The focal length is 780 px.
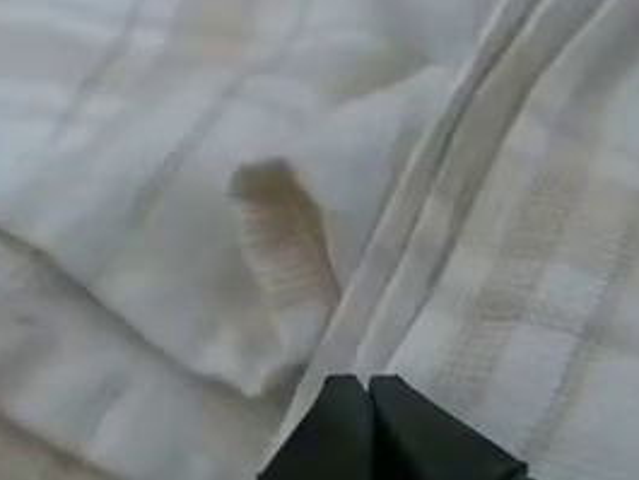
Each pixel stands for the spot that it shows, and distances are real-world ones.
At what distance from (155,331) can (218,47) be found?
7.6 centimetres

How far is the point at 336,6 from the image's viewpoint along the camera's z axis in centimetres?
18.4

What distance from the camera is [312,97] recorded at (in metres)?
0.161

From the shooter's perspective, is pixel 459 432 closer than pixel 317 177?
Yes

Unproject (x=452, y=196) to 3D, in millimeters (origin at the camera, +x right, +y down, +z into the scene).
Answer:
(23, -7, 137)

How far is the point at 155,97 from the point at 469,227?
2.85 inches

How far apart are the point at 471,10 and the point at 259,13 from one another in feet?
0.160

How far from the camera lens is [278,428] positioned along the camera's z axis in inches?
4.75

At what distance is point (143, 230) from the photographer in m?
0.137

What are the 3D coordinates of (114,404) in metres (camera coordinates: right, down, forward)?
(-0.032, 0.026, 0.120)

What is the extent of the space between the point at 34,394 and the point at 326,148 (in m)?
0.066

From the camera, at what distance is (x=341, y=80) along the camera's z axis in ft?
0.544

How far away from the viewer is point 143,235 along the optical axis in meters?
0.137

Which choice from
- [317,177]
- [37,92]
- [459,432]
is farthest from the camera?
[37,92]

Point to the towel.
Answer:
(406,336)

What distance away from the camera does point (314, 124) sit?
0.153 metres

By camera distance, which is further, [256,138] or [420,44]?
[420,44]

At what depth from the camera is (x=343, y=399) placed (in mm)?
94
